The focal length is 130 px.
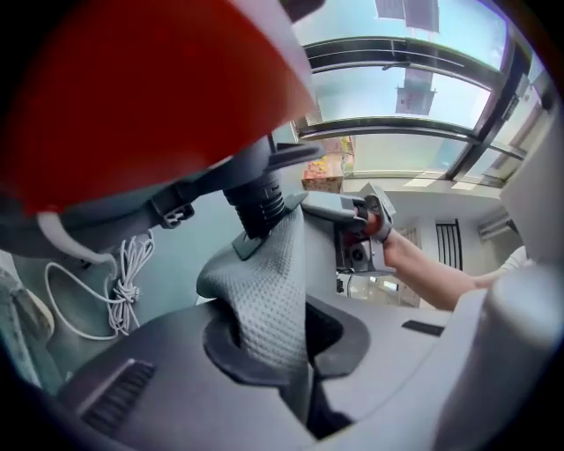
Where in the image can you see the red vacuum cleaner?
(132, 96)

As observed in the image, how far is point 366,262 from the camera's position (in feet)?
0.522

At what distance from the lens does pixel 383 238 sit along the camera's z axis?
0.165 metres

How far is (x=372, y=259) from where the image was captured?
15.4 centimetres

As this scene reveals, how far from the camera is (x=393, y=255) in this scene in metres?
0.169

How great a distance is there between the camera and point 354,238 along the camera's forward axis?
177mm

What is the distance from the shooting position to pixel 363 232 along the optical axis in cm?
16.8
